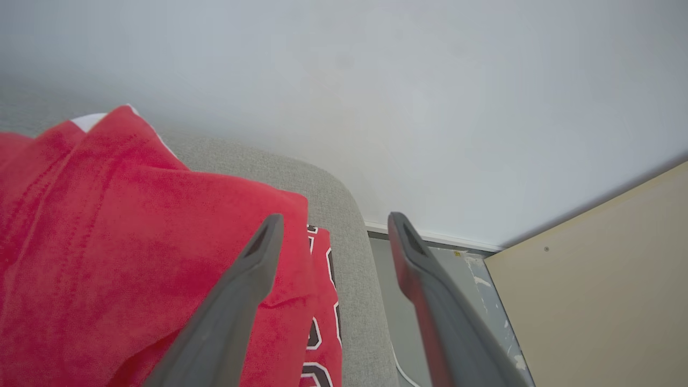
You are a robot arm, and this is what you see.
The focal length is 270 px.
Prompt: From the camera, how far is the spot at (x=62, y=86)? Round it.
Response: 32cm.

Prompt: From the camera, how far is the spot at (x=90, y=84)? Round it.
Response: 33cm.

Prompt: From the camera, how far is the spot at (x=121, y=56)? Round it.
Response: 31cm.

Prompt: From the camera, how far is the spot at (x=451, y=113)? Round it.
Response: 43cm.

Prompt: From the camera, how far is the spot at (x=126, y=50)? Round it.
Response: 30cm.

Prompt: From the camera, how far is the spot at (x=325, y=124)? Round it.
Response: 42cm.

